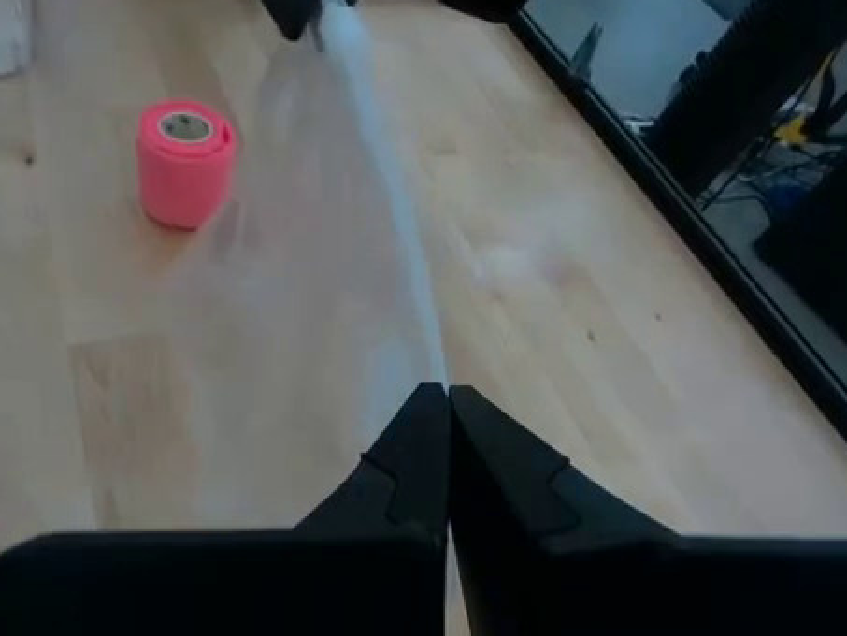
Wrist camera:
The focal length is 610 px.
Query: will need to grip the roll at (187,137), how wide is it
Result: My estimate is 2.0 in.
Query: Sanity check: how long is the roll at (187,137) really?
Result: Roughly 2.8 in at its longest.
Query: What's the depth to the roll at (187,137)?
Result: 13.3 in, roughly.
